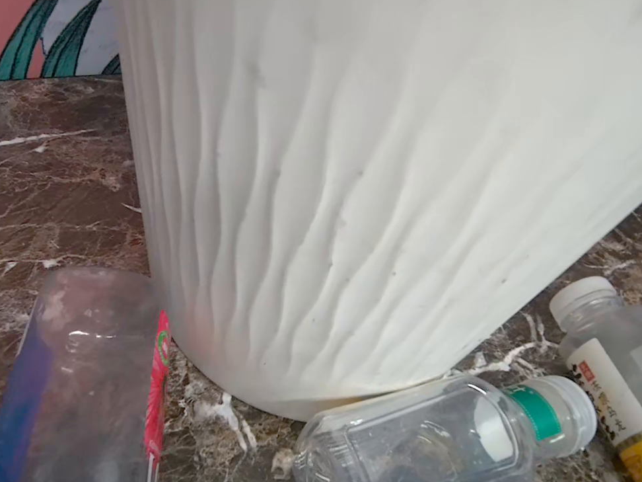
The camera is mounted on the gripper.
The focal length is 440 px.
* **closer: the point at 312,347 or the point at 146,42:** the point at 146,42
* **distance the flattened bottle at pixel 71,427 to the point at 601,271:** 0.428 m
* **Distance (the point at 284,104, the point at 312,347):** 0.103 m
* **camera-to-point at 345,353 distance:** 0.190 m
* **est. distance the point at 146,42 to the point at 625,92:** 0.126 m
